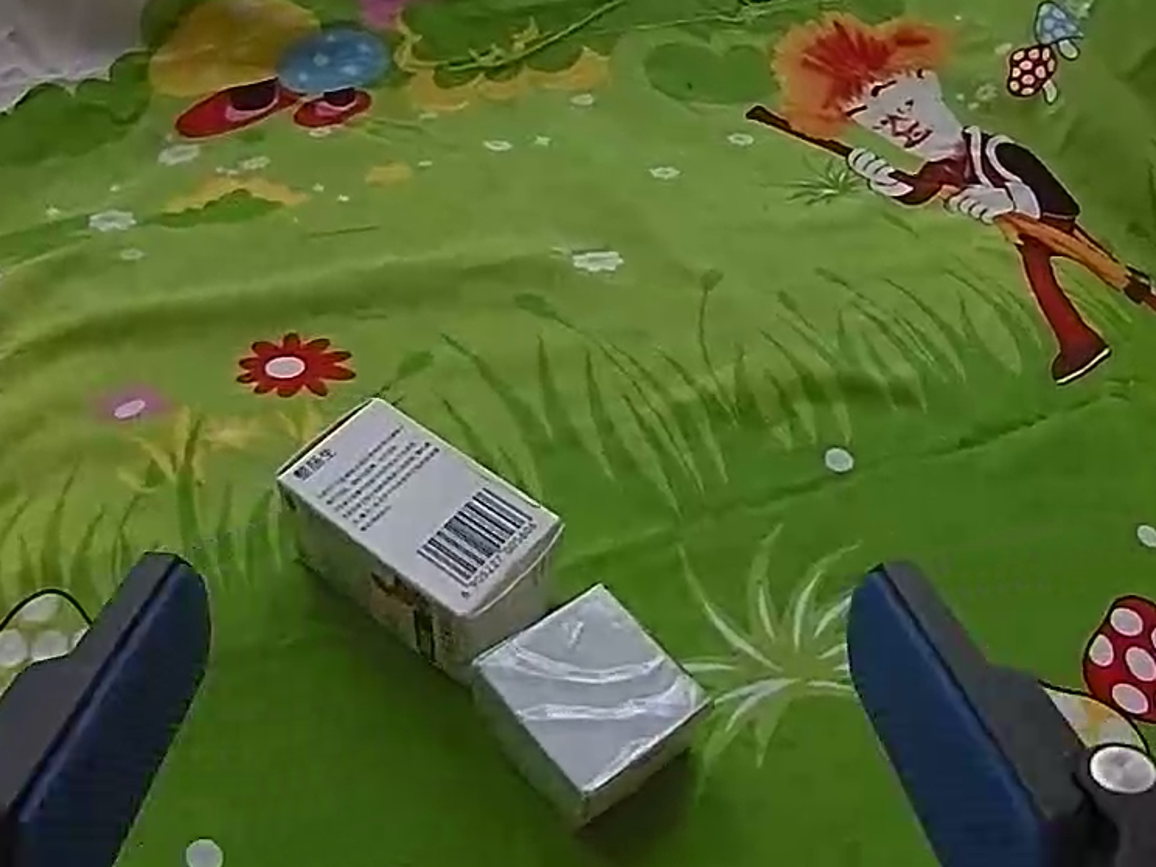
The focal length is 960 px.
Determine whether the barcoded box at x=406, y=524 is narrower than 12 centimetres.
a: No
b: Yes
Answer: b
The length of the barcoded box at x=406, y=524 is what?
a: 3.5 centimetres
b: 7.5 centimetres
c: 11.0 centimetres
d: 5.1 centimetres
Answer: b
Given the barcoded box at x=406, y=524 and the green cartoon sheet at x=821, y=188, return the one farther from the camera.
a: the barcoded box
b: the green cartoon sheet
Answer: b
